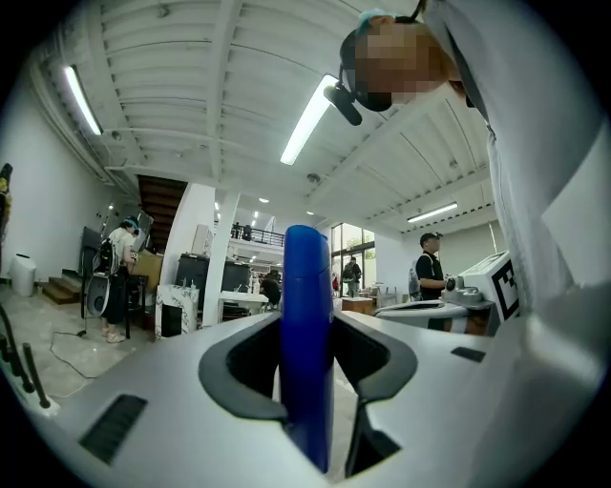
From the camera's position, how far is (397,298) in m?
4.267

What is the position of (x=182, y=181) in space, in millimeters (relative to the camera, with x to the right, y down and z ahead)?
(-2499, -1266, 2271)

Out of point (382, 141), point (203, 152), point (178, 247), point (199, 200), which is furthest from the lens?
point (199, 200)

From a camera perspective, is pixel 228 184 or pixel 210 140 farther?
pixel 228 184

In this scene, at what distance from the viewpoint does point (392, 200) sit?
284.9cm

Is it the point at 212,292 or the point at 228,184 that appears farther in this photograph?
the point at 228,184

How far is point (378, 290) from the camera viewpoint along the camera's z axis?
14.231ft

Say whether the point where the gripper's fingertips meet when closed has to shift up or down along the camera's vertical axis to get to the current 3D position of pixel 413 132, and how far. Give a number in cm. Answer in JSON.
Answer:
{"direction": "up", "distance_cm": 146.7}

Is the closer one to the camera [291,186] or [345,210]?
[291,186]

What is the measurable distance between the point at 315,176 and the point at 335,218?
5.346 feet

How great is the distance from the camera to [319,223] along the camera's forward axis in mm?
6463

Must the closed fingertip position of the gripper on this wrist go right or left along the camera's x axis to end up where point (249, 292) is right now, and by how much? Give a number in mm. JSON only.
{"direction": "left", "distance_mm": 938}

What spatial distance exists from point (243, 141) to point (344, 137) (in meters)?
1.391

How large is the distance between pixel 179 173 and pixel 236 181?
1046 millimetres

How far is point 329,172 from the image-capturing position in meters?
2.297

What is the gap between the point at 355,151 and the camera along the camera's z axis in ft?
5.756

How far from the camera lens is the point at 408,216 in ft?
11.041

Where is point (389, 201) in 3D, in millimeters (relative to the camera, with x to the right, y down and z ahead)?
(1875, -943, 2899)

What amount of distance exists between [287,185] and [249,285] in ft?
6.563

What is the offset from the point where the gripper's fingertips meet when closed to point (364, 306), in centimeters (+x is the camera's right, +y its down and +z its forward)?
(125.7, 131.0, 271.8)

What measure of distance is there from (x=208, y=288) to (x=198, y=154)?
7.163 feet

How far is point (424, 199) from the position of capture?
2453 mm

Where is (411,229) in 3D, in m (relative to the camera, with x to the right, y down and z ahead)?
(3.585, -0.479, 4.191)

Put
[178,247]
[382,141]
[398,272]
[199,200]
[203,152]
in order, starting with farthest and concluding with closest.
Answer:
[398,272] → [199,200] → [178,247] → [203,152] → [382,141]

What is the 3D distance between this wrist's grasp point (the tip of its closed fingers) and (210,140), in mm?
2292

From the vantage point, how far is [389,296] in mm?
4303

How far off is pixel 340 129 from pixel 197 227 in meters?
3.558
